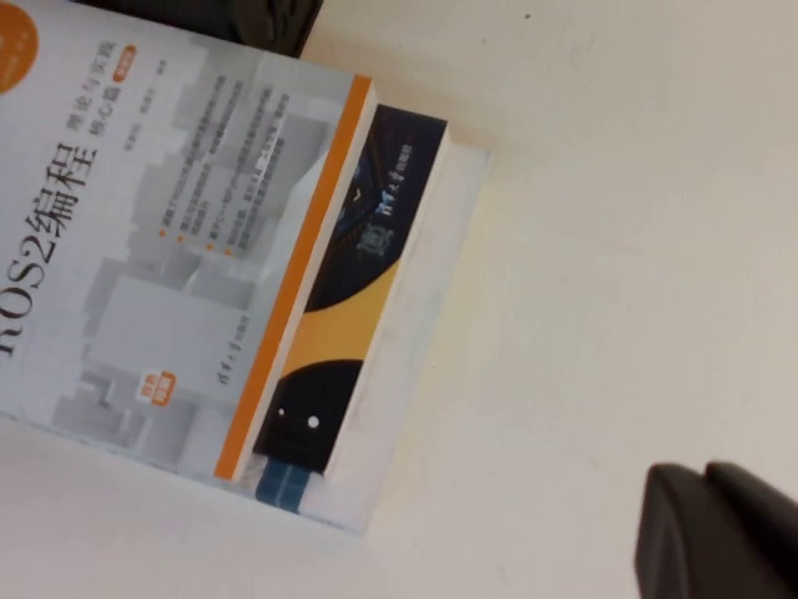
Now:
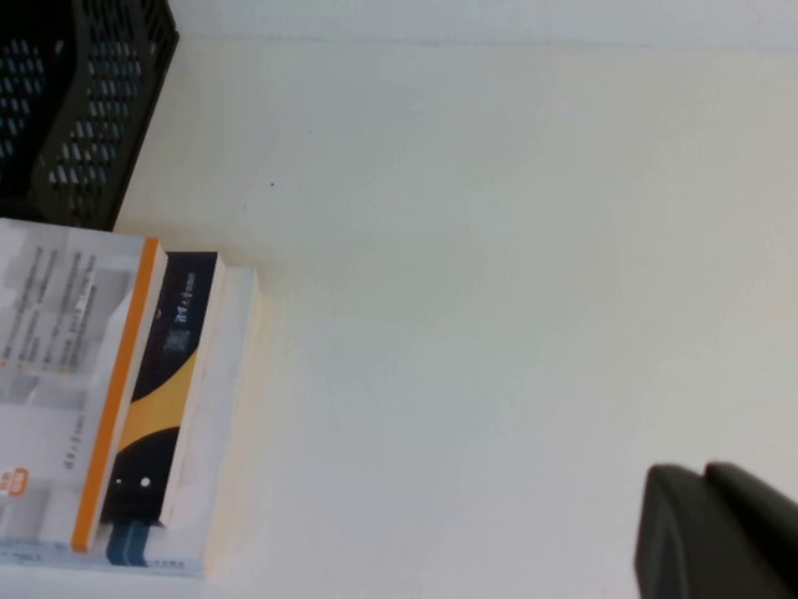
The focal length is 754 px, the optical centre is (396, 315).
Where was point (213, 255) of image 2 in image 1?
[441, 124]
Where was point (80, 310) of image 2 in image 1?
[260, 170]
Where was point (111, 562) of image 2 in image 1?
[259, 500]
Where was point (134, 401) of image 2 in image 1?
[310, 310]
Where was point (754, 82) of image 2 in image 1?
out of view
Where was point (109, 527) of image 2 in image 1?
[262, 460]
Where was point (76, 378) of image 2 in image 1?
[245, 266]
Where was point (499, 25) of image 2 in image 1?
out of view
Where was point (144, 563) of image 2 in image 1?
[297, 512]
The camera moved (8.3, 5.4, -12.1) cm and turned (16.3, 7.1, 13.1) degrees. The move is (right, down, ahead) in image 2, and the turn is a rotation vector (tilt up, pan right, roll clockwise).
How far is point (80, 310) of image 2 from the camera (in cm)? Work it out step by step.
Match in image 1: (260, 170)
Lens distortion: small
Corrected for the turn = (260, 170) rotated by (-16.3, -7.1, -13.1) degrees = (157, 430)
Parallax in y = 430 - 310 = 120 px
Pixels from centre = 430 - 315 = 115 px
Depth = (focal length * move down - pixels from centre * move ahead) / parallax = (754 * 5.4 - 115 * (-12.1)) / 120 = (4071.6 - (-1391.5)) / 120 = 5463.1 / 120 = 45.5 cm
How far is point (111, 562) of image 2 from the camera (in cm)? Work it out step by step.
Match in image 1: (259, 500)
Lens distortion: small
Corrected for the turn = (259, 500) rotated by (-16.3, -7.1, -13.1) degrees = (216, 804)
Parallax in y = 804 - 562 = 242 px
Pixels from centre = 804 - 315 = 489 px
Depth = (focal length * move down - pixels from centre * move ahead) / parallax = (754 * 5.4 - 489 * (-12.1)) / 242 = (4071.6 - (-5916.9)) / 242 = 9988.5 / 242 = 41.3 cm
